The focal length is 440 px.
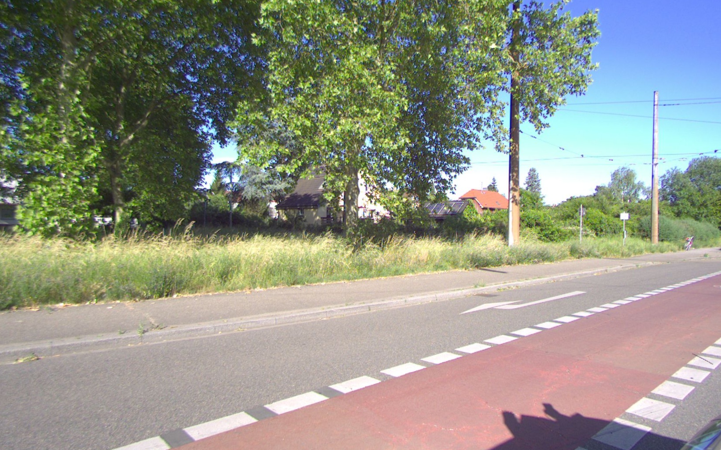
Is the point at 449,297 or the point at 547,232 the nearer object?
the point at 449,297

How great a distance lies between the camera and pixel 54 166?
11.9 metres

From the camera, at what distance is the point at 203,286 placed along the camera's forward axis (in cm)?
880

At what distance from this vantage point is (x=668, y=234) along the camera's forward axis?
33236mm

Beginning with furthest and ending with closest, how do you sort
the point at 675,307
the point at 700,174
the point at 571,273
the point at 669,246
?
the point at 700,174
the point at 669,246
the point at 571,273
the point at 675,307

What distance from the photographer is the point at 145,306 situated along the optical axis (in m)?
7.30

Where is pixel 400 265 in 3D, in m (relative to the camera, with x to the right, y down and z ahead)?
(1.14, 1.12, 12.61)

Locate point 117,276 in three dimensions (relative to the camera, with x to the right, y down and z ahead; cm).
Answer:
(-459, 94, 813)

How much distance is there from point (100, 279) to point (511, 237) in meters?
16.4

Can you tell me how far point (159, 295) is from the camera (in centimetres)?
807

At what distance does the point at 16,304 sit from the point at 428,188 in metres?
15.8

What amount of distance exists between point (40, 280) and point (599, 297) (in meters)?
11.1

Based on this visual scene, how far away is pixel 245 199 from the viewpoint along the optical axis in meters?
52.6

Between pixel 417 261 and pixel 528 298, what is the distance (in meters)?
4.09

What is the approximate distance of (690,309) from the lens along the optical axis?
8351mm

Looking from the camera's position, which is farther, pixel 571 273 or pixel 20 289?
pixel 571 273

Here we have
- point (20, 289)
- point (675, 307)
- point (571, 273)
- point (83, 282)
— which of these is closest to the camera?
point (20, 289)

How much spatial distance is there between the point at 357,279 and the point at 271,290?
8.75 feet

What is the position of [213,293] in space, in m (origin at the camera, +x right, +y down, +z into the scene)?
(-2.91, 1.32, 8.56)

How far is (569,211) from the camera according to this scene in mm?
40794

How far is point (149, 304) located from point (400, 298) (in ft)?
15.4

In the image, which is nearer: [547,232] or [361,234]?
[361,234]

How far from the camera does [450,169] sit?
16.8 m
